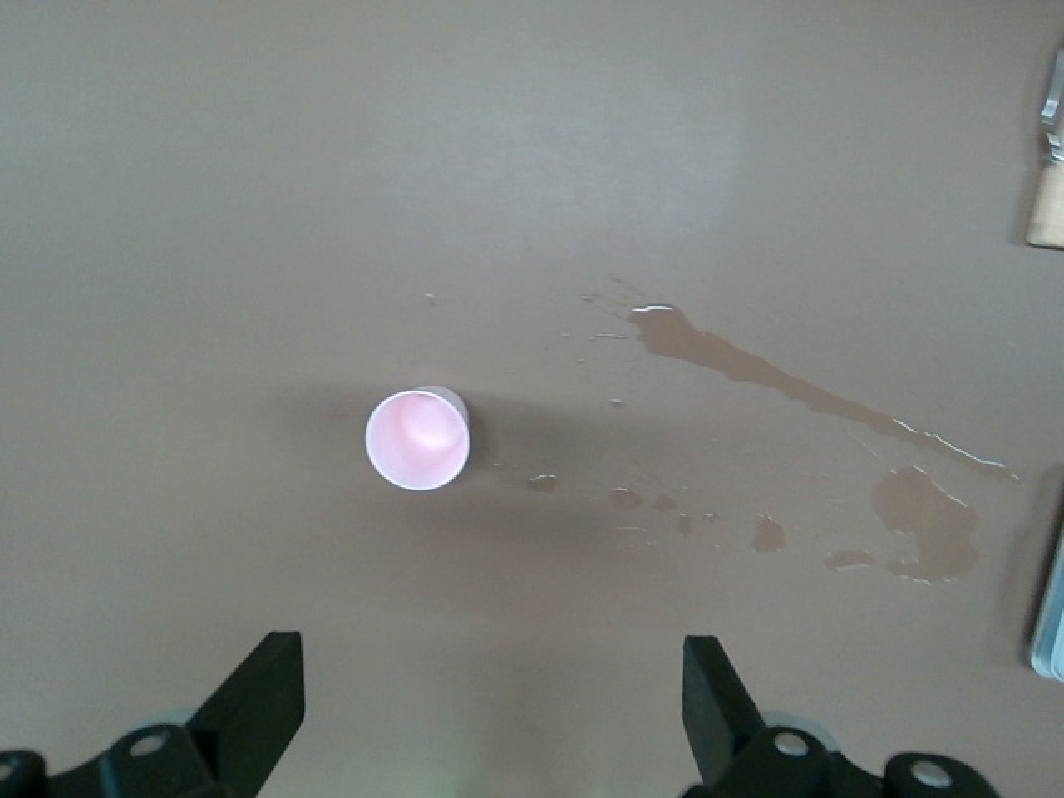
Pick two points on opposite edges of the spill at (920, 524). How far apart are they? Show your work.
Physical size ≈ 8.2 cm
Opposite edges: (885, 524), (975, 524)
Size in pixels = 975 - 885 = 90 px
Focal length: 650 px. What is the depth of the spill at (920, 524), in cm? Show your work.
Depth = focal length × physical size / size in pixels = 650 × 8.2 / 90 = 59.2 cm
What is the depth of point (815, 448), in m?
0.56
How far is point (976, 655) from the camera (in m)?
0.60
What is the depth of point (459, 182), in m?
0.52
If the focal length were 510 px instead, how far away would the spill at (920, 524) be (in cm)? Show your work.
Depth = focal length × physical size / size in pixels = 510 × 8.2 / 90 = 46.5 cm
